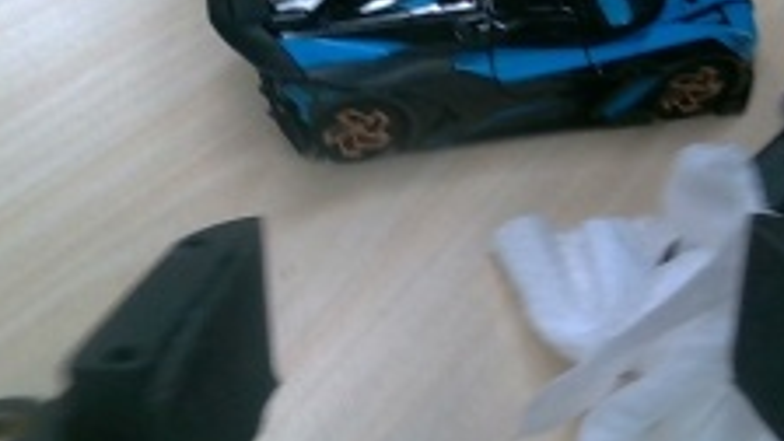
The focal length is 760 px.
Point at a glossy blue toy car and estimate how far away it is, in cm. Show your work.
Pixel: (428, 36)
Endpoints: (216, 25), (755, 40)
Apparent size = sqrt((755 - 216)**2 + (40 - 25)**2) = 539 px
Real size ~ 13.9 cm
Depth = focal length * real size / apparent size = 760 * 13.9 / 539 = 19.6 cm
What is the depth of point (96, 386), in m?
0.064
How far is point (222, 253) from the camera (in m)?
0.088
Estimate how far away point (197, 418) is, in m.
0.074
